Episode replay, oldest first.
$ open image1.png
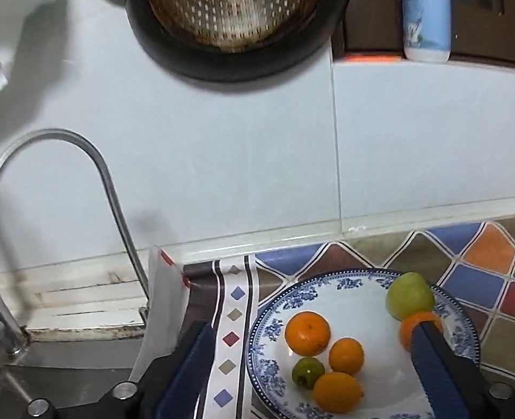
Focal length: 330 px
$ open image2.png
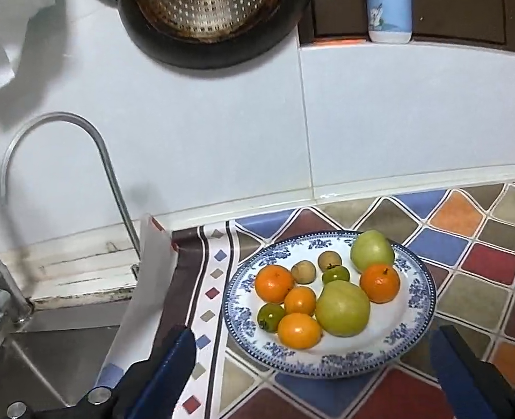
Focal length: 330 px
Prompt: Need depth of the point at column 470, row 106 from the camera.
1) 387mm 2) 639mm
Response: 1) 387mm

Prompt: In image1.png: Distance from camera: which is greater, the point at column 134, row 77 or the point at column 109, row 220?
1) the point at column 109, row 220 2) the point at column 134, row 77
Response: 1) the point at column 109, row 220

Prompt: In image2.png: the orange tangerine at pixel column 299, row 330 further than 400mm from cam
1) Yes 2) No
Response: 2) No

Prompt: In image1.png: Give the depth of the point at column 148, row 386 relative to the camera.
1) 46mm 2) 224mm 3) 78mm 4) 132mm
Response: 3) 78mm

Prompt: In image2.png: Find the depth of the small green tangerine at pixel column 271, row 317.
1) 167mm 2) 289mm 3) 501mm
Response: 2) 289mm

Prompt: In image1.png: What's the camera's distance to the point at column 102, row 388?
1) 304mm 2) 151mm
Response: 1) 304mm

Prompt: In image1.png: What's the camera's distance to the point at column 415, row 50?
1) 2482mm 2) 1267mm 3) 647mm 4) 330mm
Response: 4) 330mm

